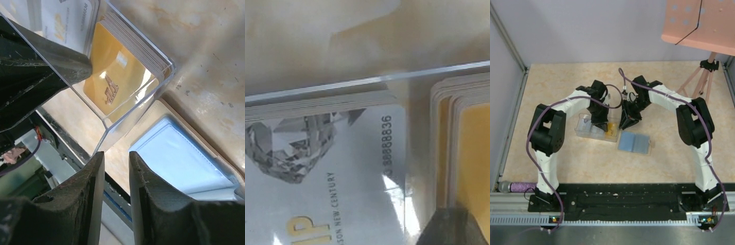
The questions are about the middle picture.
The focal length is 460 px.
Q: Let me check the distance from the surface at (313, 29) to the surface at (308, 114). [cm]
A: approximately 2.3cm
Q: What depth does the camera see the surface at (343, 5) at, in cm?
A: approximately 11.4cm
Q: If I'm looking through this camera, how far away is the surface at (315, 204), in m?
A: approximately 0.143m
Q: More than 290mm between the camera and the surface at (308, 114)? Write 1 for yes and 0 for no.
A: 0
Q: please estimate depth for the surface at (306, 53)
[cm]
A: approximately 12.0cm
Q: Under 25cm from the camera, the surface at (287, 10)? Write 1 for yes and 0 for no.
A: 1
